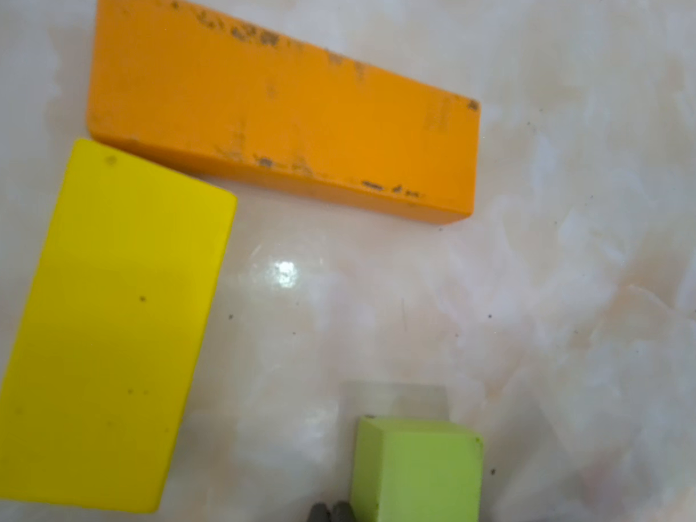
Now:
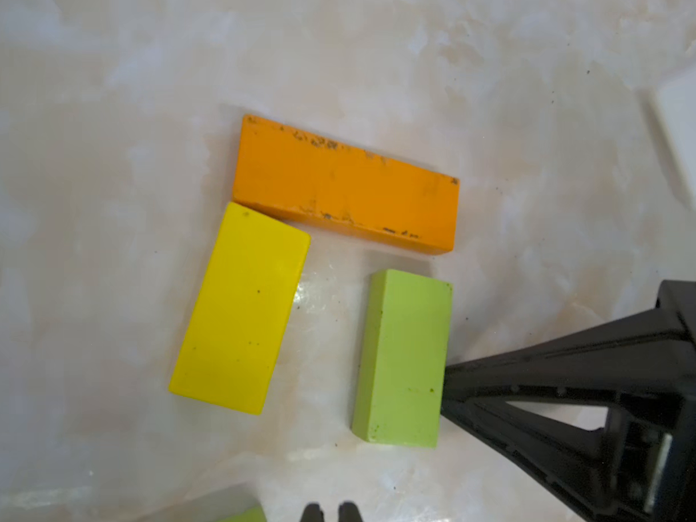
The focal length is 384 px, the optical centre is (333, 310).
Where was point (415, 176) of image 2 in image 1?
[411, 96]
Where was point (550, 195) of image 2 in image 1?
[600, 133]
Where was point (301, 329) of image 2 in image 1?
[237, 351]
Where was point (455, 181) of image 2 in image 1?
[473, 106]
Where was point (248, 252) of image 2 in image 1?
[119, 229]
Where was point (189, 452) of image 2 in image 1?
out of view
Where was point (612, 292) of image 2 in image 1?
[678, 268]
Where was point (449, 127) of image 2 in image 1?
[459, 29]
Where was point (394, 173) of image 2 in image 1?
[377, 90]
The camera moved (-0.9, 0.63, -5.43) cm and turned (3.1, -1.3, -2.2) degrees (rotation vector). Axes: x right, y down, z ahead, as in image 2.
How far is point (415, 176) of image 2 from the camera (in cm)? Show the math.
Same point in image 1: (411, 96)
Lens distortion: small, but non-square pixels can throw off triangulation
Depth by eye ≈ 14.7 cm
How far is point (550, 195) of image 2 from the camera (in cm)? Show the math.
Same point in image 1: (600, 133)
Lens distortion: small, but non-square pixels can throw off triangulation
Depth by eye ≈ 18.6 cm
